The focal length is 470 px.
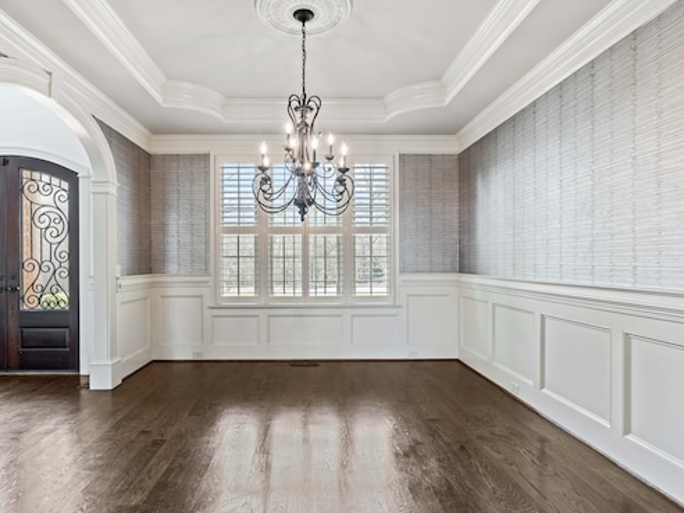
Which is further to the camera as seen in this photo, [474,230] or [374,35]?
[474,230]

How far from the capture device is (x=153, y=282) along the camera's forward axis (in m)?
5.70

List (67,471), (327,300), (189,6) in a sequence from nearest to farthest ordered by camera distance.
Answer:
(67,471) < (189,6) < (327,300)

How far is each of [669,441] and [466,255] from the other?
340cm

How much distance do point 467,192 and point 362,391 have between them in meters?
2.80

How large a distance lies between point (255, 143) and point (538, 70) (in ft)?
10.7

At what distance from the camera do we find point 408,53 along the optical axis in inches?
164

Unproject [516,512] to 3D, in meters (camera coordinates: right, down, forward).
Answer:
(0.88, 1.29, 2.45)

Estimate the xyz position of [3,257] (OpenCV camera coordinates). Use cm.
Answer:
(-389, 2, 515)

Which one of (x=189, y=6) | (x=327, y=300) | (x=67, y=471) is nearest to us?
(x=67, y=471)

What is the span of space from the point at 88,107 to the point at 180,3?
1553 millimetres

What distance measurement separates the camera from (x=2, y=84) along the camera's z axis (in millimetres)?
2949

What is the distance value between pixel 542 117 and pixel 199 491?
3.86m

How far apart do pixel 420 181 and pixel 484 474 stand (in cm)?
395

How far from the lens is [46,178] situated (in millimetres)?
5233

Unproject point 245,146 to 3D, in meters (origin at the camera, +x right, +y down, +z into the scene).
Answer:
(-1.22, -1.37, 5.86)

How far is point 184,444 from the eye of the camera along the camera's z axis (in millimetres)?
3179

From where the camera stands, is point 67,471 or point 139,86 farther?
point 139,86

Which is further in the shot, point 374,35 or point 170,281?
point 170,281

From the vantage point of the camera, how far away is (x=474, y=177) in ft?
18.7

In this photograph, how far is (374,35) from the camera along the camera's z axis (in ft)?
12.5

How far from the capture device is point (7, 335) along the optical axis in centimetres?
519

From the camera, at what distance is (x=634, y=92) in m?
3.04
